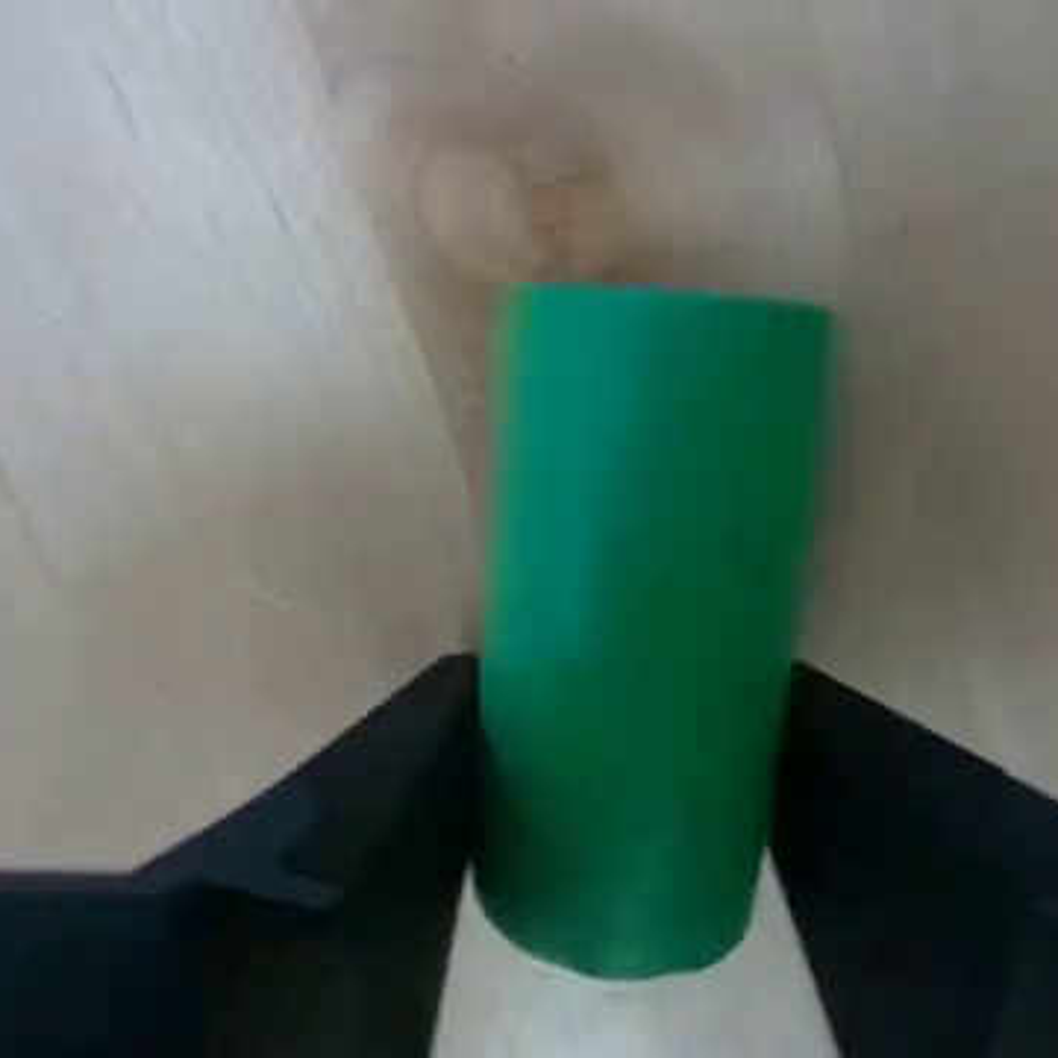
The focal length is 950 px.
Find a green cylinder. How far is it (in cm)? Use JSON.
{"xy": [665, 383], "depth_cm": 7.5}
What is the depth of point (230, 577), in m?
0.10
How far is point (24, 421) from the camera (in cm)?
9.9
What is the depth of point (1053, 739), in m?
0.11
